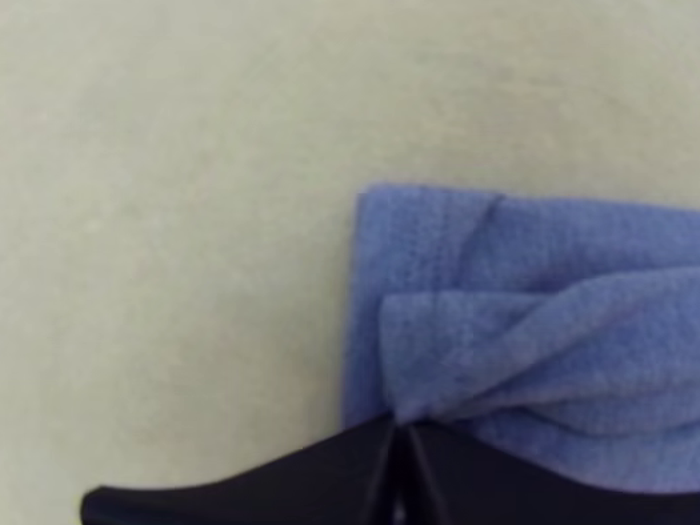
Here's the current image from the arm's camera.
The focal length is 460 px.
Prompt: Where in the image can you see the t-shirt?
Response: 644,339

